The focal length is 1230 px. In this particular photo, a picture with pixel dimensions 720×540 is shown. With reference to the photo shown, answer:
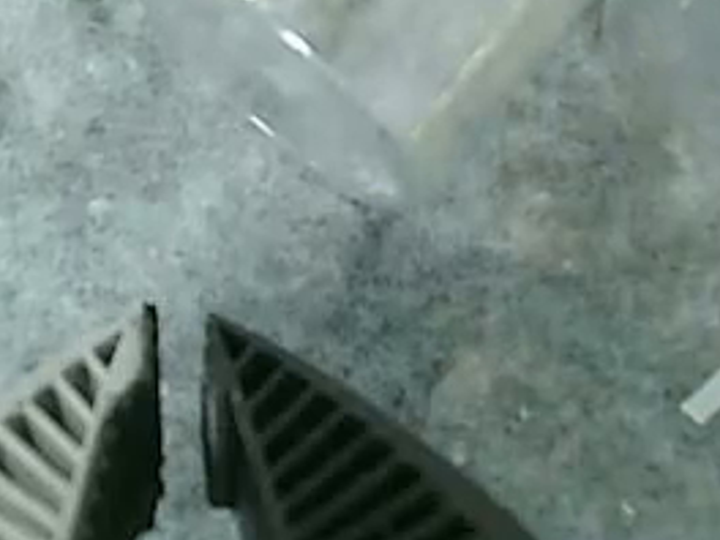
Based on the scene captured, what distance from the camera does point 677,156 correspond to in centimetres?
15.3

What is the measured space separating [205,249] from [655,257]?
0.178 feet

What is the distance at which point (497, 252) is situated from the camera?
0.492ft

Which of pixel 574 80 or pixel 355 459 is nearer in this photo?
pixel 355 459

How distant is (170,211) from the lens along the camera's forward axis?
0.150 m

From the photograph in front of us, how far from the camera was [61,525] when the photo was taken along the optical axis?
9.9 cm

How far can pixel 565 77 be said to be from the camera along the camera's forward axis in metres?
0.153

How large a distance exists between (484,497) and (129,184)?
0.222 ft

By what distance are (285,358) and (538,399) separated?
3.8cm

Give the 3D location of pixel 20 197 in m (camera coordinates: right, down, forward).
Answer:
(-0.042, -0.009, 0.150)

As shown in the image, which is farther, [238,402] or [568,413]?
[568,413]

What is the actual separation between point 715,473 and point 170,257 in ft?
0.226

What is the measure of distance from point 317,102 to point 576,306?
40mm

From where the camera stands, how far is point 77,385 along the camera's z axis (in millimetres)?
120

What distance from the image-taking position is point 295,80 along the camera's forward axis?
0.140 metres

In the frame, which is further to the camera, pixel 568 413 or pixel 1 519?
pixel 568 413

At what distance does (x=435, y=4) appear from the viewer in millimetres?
139

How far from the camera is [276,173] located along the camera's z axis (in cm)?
15.1

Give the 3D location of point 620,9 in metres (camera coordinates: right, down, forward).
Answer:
(0.031, -0.031, 0.146)

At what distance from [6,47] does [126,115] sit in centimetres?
1.8

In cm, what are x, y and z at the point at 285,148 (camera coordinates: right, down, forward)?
(-0.9, -1.5, 15.2)
